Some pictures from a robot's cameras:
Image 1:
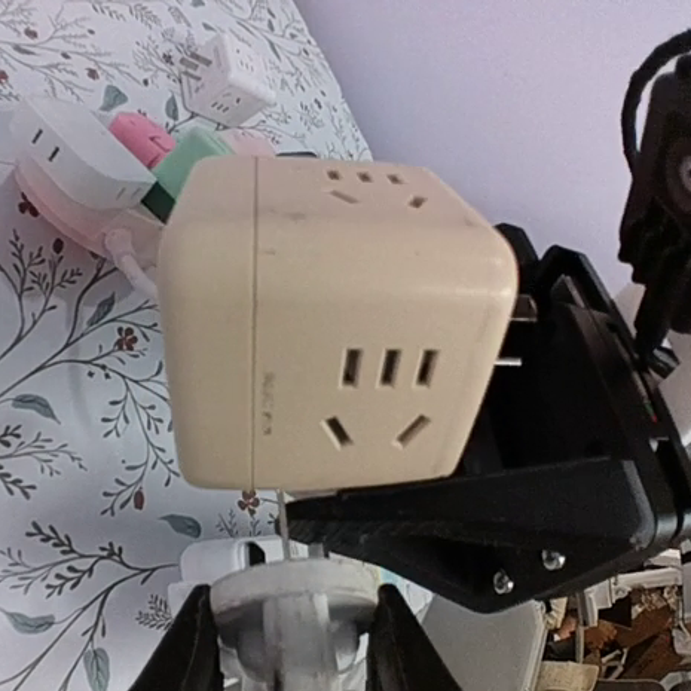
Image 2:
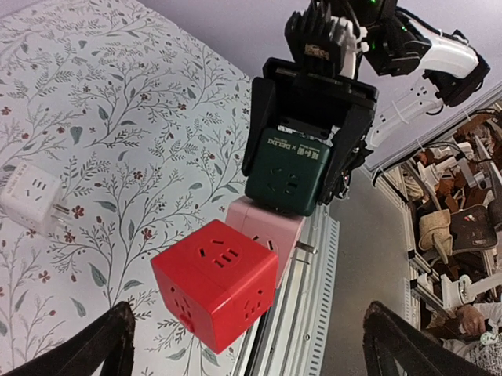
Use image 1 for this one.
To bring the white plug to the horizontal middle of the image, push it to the right.
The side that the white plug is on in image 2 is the left.
